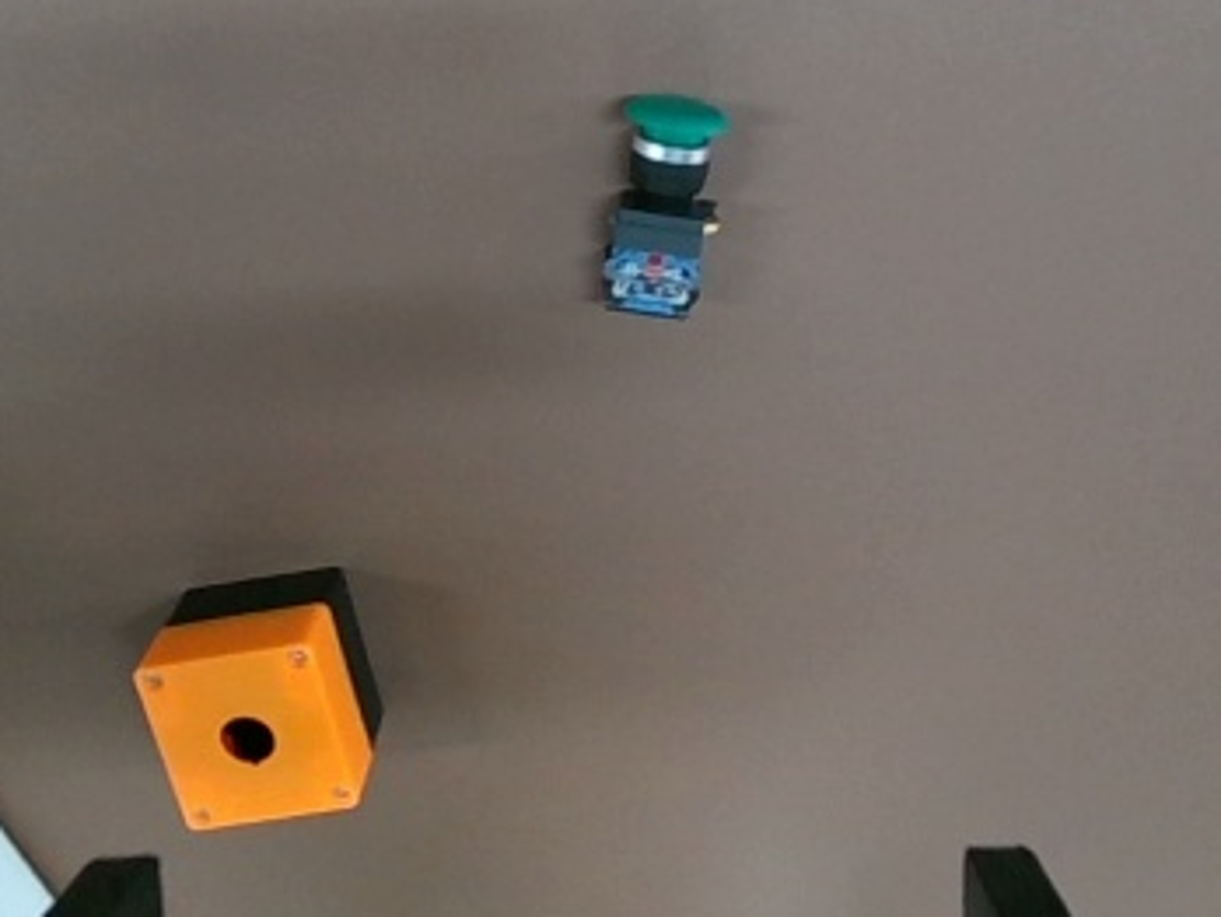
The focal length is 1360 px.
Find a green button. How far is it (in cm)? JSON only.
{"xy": [673, 120], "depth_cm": 49.1}
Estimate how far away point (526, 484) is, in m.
0.568
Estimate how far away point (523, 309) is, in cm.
54.1
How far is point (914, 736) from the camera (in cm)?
61.3
